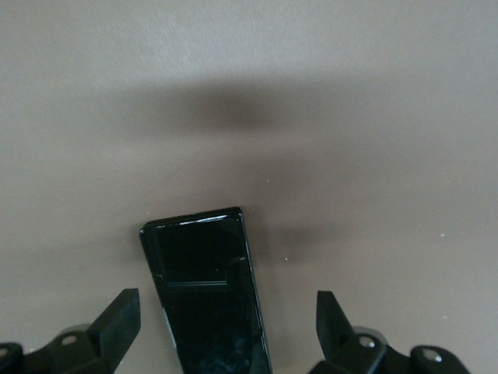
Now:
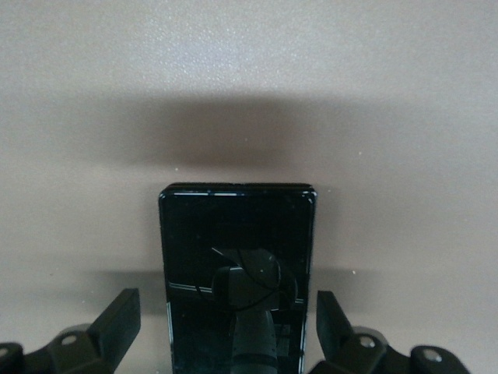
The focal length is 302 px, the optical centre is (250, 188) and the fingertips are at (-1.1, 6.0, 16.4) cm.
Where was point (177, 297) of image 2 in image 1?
[174, 293]
